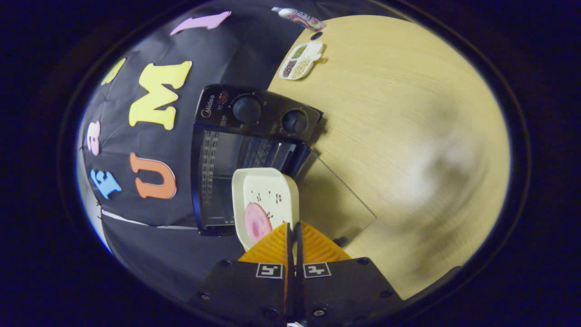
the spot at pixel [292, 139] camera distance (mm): 219
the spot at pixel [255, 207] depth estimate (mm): 225
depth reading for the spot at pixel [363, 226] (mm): 176
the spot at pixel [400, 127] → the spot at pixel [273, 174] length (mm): 178
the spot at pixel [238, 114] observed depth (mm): 149
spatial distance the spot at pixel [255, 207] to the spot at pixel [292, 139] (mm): 138
